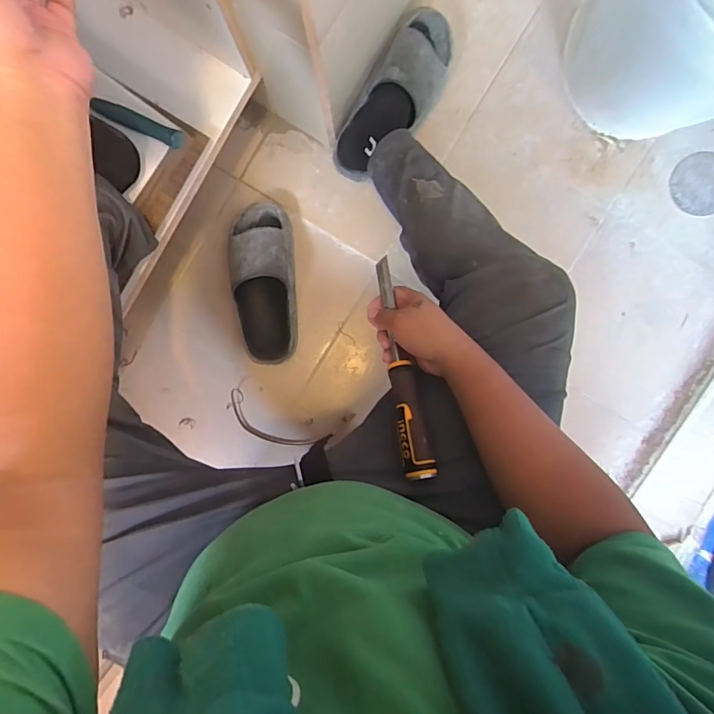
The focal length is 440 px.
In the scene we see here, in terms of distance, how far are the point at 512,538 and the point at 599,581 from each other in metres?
0.110

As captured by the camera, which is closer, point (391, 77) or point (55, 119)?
point (55, 119)

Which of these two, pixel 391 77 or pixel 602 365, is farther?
pixel 602 365

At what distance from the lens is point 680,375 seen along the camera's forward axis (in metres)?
0.765

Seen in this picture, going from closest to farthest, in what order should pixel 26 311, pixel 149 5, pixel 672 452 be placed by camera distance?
pixel 26 311 → pixel 149 5 → pixel 672 452

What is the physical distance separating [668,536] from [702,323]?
376 millimetres

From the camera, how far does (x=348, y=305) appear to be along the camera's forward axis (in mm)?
807

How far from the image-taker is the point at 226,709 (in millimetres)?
185

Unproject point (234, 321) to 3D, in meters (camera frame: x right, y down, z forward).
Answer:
(-0.235, -0.068, 0.838)

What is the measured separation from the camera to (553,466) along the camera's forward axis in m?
0.404

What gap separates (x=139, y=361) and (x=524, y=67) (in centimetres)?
88.4

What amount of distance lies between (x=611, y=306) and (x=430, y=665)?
745mm

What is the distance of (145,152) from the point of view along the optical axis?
615 mm

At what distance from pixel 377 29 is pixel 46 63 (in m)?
0.549

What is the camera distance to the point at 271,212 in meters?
0.778

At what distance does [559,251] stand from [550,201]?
9.2 cm

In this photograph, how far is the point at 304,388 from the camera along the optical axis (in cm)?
82.6

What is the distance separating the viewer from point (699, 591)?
0.900 ft

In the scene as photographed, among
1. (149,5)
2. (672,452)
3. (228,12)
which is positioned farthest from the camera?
(672,452)

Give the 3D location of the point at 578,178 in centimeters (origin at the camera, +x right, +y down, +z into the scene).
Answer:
(40.1, -32.3, 79.1)

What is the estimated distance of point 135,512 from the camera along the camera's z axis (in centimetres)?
45.8

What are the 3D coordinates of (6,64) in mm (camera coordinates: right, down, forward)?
(-205, -171, 256)
